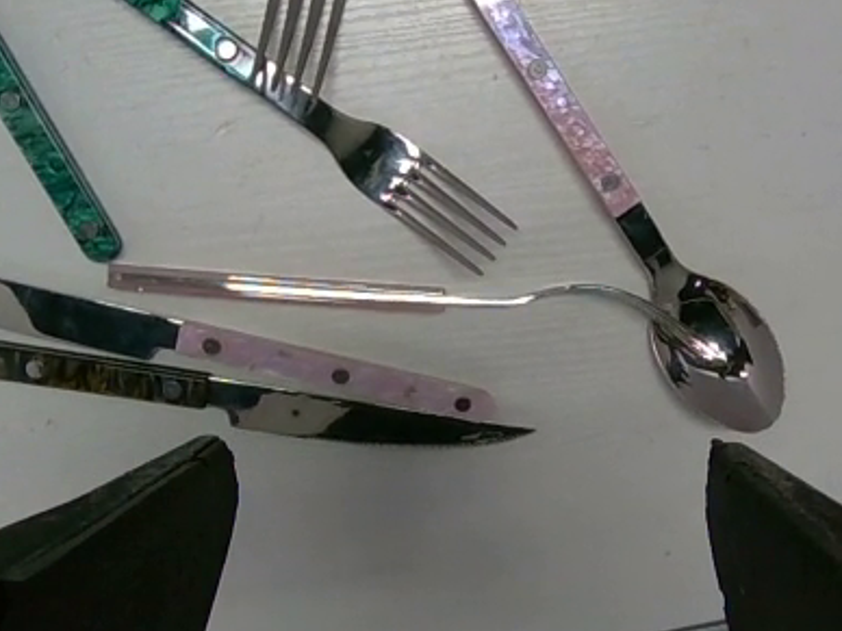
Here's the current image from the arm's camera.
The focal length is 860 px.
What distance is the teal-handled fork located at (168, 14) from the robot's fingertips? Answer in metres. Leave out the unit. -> 0.205
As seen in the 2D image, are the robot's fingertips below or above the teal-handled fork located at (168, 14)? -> below
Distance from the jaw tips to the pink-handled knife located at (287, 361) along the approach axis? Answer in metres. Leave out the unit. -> 0.113
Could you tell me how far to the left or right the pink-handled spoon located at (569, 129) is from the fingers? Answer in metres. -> right: 0.029
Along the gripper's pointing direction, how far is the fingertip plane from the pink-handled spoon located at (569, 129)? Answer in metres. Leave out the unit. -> 0.175
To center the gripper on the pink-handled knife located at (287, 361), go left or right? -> left
